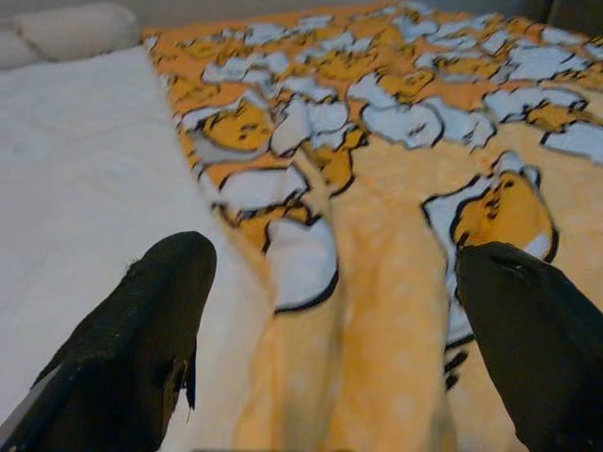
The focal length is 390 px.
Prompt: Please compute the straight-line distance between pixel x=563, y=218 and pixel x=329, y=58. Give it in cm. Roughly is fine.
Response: 57 centimetres

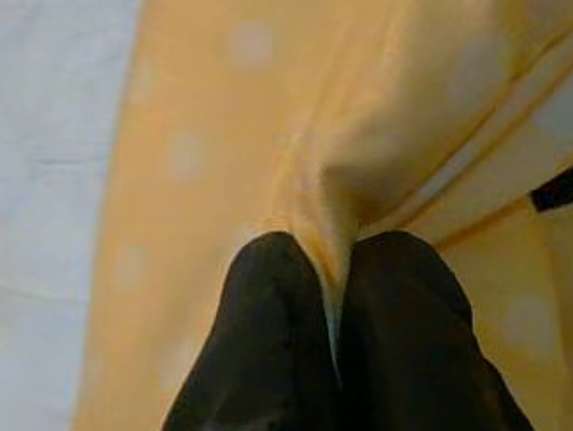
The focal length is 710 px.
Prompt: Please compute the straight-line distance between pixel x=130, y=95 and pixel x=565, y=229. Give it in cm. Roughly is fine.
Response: 9 centimetres

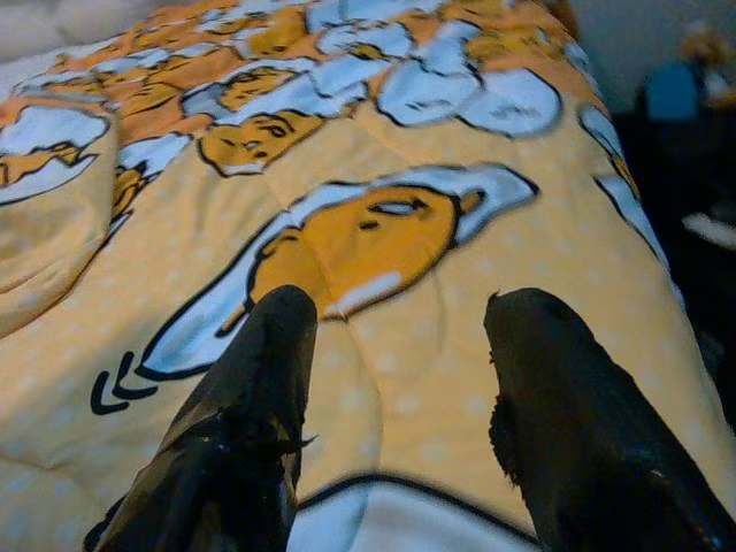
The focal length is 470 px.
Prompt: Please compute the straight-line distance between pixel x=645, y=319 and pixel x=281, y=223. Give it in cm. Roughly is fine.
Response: 24 centimetres

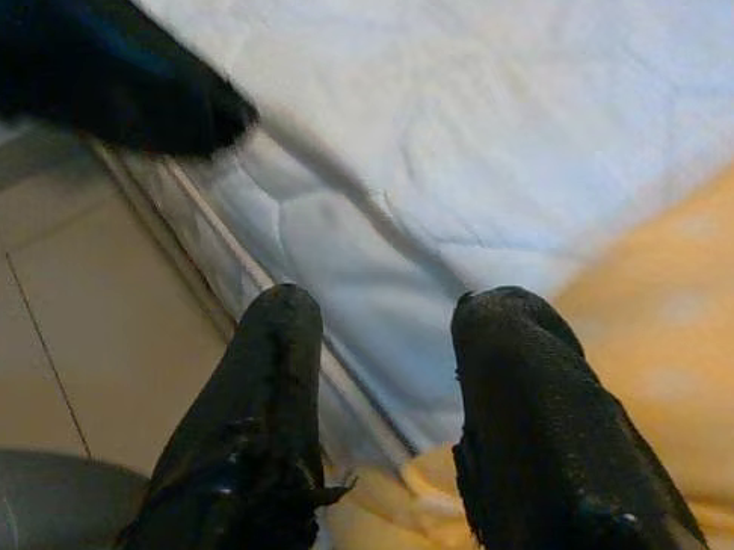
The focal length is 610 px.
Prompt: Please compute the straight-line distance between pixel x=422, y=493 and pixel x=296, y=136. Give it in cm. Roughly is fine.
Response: 16 centimetres

